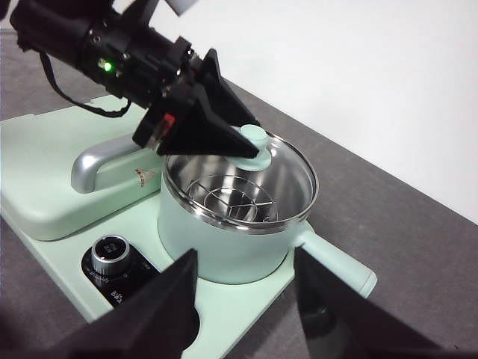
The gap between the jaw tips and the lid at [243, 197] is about 27.1 cm.
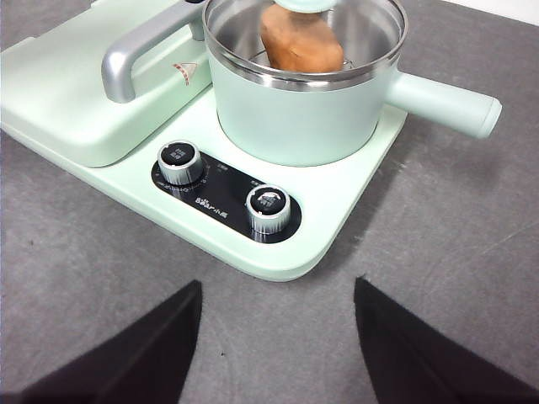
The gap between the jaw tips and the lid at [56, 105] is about 29.3 cm.
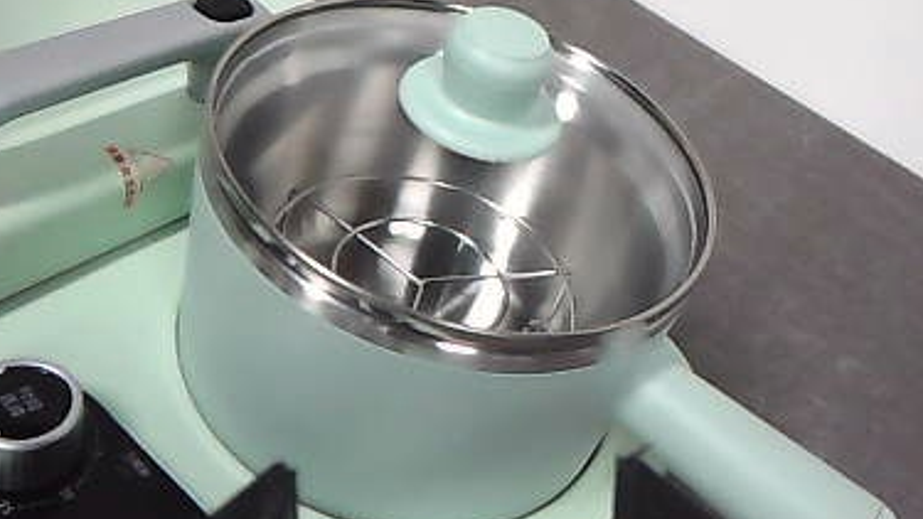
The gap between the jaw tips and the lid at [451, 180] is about 27.2 cm.
